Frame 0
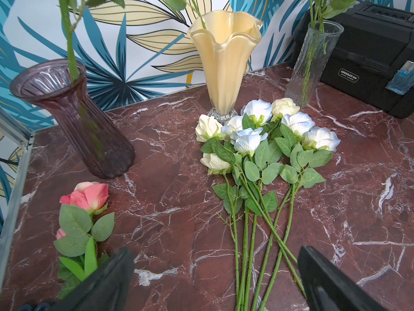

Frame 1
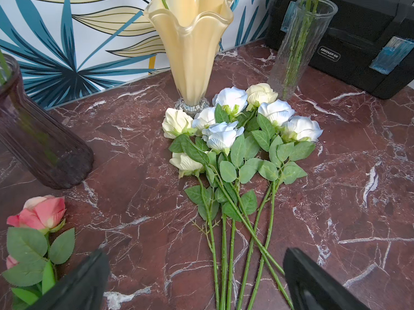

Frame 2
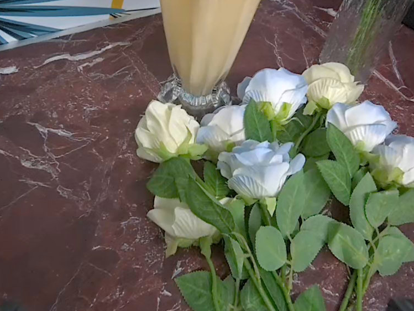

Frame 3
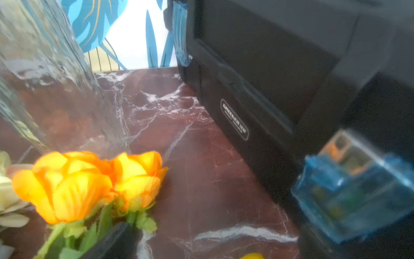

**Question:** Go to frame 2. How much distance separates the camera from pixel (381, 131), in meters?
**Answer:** About 0.42 m

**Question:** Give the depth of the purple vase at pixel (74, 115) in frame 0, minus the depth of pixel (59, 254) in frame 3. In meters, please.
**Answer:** 0.15 m

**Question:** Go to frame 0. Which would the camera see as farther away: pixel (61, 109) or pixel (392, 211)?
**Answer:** Pixel (392, 211)

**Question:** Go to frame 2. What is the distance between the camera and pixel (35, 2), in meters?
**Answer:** About 0.50 m

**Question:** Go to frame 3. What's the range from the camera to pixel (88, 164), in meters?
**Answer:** About 0.17 m

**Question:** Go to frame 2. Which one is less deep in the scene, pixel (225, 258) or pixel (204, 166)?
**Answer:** Pixel (225, 258)

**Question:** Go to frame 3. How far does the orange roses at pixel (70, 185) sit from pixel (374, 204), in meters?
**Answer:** About 0.22 m

